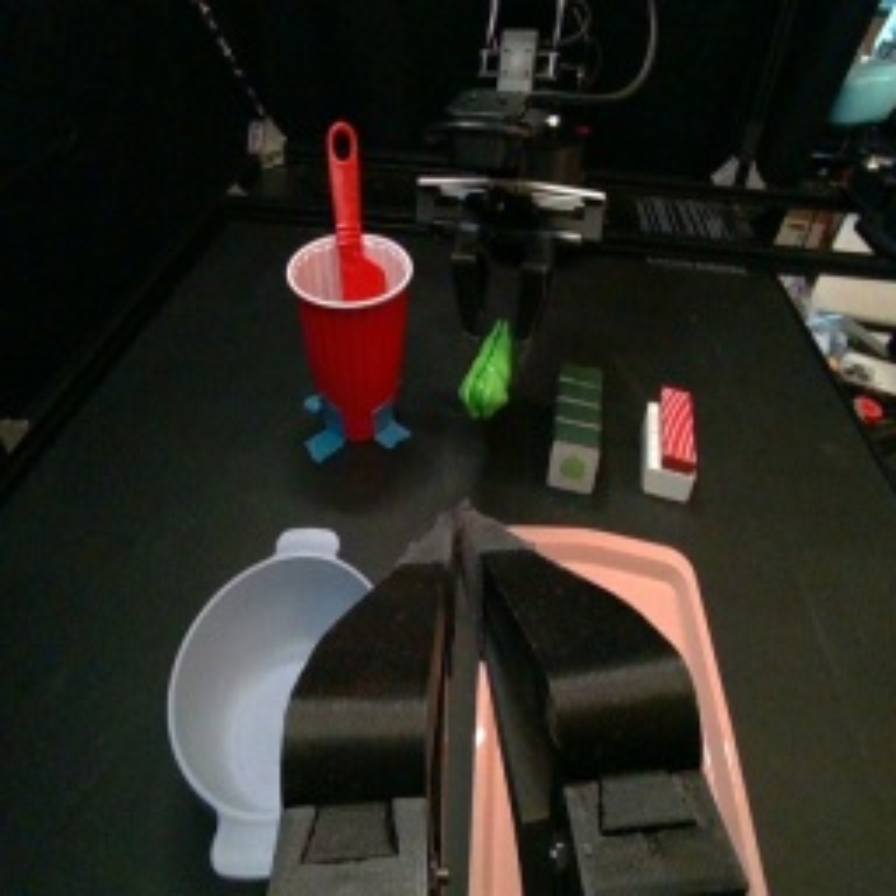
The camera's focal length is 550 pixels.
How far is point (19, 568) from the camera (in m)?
0.430
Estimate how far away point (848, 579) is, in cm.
44.2
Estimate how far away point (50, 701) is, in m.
0.366
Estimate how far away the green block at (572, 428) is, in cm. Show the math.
True size ≈ 3.9 cm
Opposite edges: (556, 427), (601, 432)
Apparent size = √((601 - 556)² + (432 - 427)²) = 45 px
Distance = focal length · true size / apparent size = 550 · 3.9 / 45 = 47.7 cm
